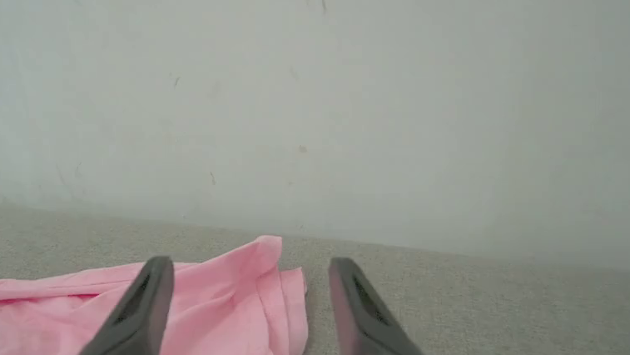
The range from the camera to the spot at column 354, row 197 is 52.8 centimeters.
For the spot at column 222, row 187 versus the spot at column 521, row 154, closer to the camera is the spot at column 521, row 154.
The spot at column 222, row 187 lies at a distance from the spot at column 596, row 167 of about 42.5 centimeters.
The spot at column 204, row 91 is at a depth of 49.5 centimeters.
How much farther the spot at column 558, row 182 is than the spot at column 565, row 5 from the camera: 7.6 centimeters.
The camera sees the spot at column 596, row 167 at a depth of 46.9 centimeters.
